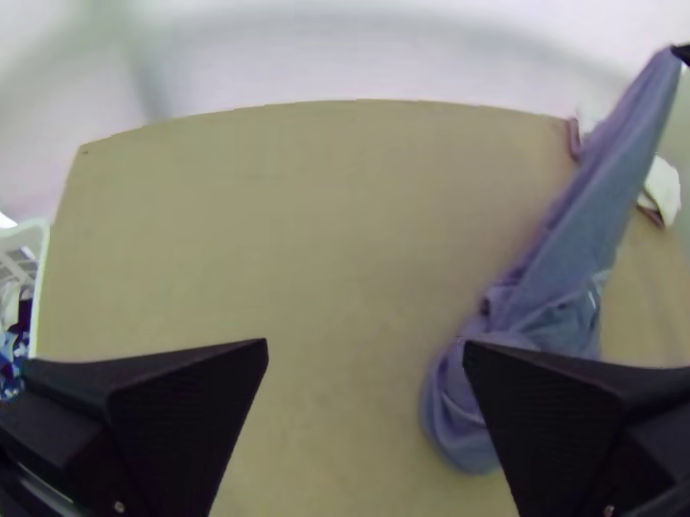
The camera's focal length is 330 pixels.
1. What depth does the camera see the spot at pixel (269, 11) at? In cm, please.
about 38.4 centimeters
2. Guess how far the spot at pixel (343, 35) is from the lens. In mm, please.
about 450 millimeters
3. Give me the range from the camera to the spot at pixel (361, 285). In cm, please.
about 35.2 centimeters
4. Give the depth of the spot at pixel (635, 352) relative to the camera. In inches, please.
about 13.5 inches
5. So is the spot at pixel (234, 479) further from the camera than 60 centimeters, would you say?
no
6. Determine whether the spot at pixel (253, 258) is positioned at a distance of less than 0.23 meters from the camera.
no
